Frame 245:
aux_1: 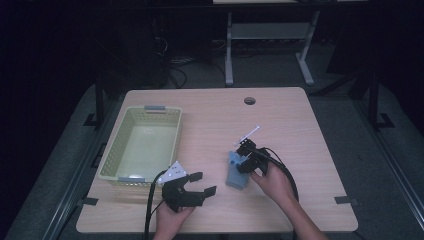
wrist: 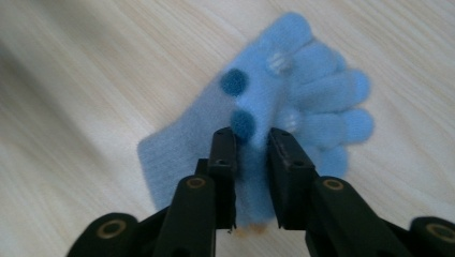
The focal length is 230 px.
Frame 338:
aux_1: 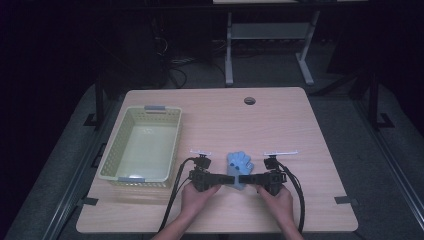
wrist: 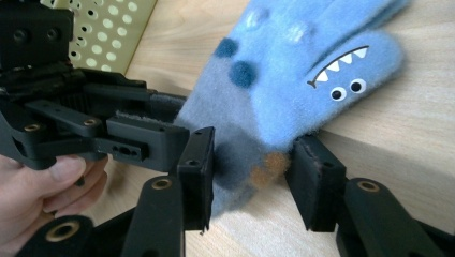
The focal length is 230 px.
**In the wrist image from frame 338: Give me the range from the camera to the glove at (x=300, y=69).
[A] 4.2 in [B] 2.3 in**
A

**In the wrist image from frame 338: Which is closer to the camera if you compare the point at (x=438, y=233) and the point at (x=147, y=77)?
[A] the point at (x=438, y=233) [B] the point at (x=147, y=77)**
A

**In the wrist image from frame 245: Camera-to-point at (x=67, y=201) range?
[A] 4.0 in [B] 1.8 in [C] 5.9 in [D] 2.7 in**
C

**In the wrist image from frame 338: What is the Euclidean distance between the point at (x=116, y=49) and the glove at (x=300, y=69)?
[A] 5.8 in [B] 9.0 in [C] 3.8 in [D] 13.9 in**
B

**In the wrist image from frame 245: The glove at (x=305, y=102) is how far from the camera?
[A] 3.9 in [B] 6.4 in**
A

